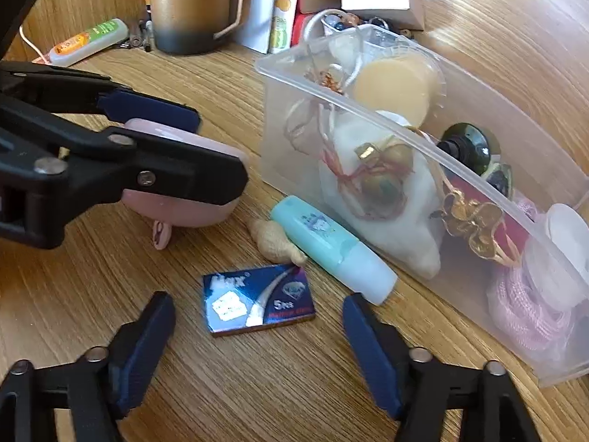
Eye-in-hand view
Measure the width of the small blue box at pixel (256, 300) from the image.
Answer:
The true width of the small blue box at pixel (256, 300) is 0.027 m.
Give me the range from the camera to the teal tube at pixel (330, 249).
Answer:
Measured from the camera, the teal tube at pixel (330, 249) is 0.129 m away.
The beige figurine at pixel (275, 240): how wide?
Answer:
The width across the beige figurine at pixel (275, 240) works out to 0.015 m.
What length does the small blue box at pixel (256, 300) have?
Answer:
The span of the small blue box at pixel (256, 300) along its longest direction is 0.047 m.
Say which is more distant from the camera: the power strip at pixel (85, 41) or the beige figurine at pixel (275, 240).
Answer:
In terms of distance to the camera, between the power strip at pixel (85, 41) and the beige figurine at pixel (275, 240) the larger belongs to the power strip.
